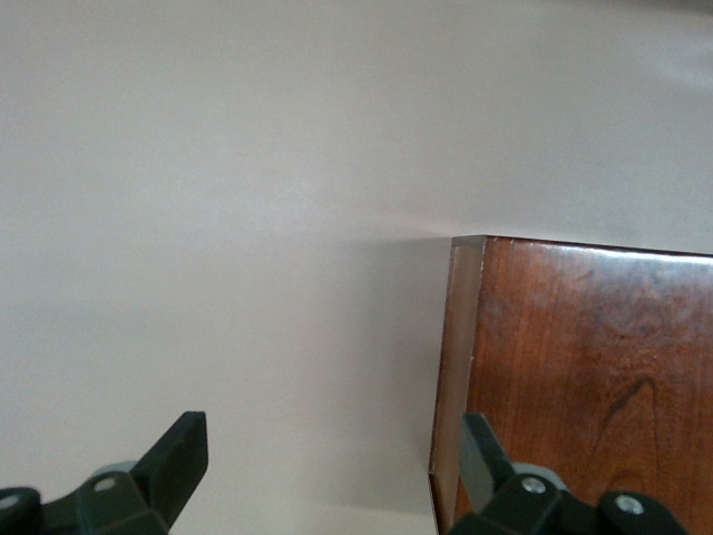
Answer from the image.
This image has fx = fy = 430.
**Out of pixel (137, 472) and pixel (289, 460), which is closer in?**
pixel (137, 472)

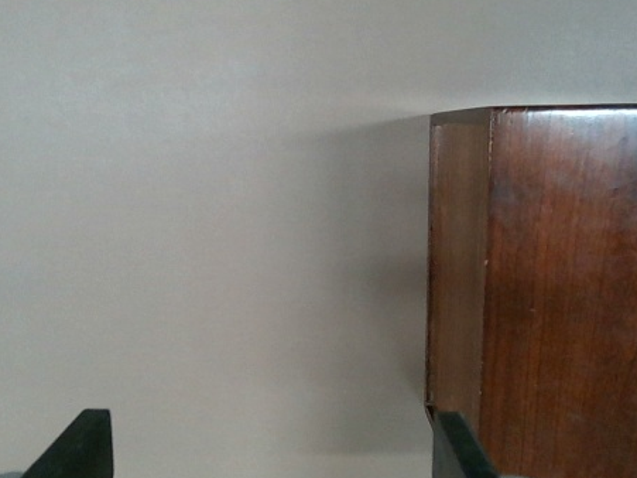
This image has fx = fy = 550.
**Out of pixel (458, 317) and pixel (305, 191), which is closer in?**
pixel (458, 317)

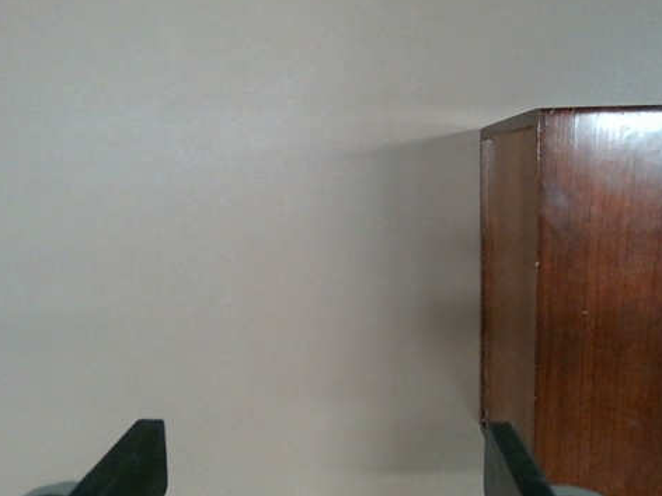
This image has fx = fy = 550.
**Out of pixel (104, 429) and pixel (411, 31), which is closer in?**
pixel (411, 31)

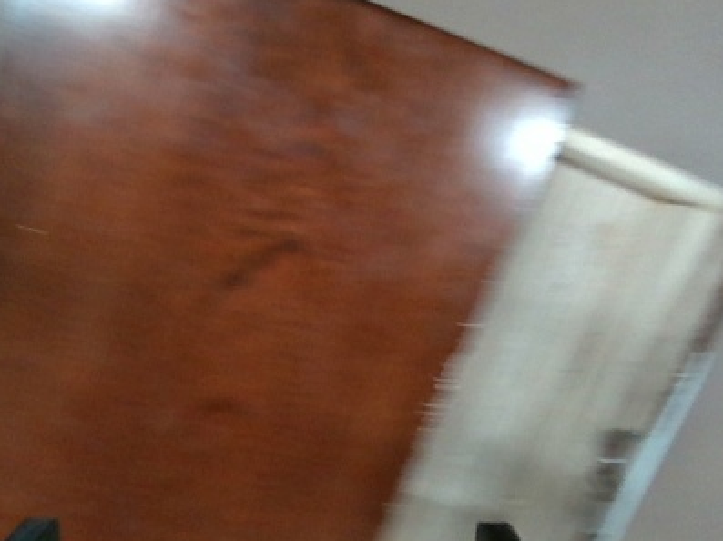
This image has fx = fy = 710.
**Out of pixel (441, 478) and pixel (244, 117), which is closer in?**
pixel (244, 117)

